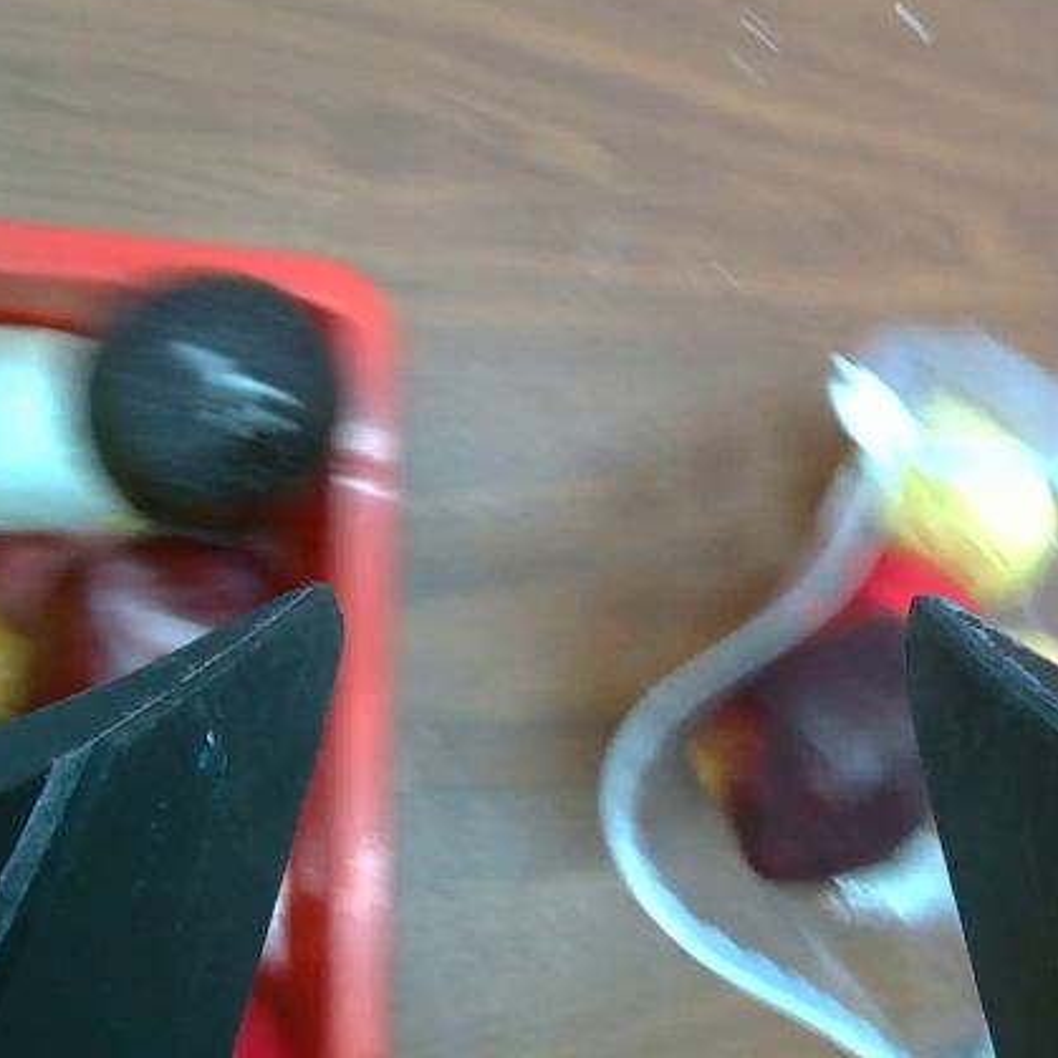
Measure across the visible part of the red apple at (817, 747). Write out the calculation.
Real span ≈ 6.3 cm
Edges: (783, 654), (862, 867)
Span in the image = √((862 - 783)² + (867 - 654)²) = 227 px
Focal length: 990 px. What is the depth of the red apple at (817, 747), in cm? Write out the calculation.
Distance = focal length × real span / span in the image = 990 × 6.3 / 227 = 27.5 cm
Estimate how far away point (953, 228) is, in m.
0.48
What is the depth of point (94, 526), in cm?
26.6
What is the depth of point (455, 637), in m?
0.35
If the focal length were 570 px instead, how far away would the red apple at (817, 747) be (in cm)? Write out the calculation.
Distance = focal length × real span / span in the image = 570 × 6.3 / 227 = 15.8 cm
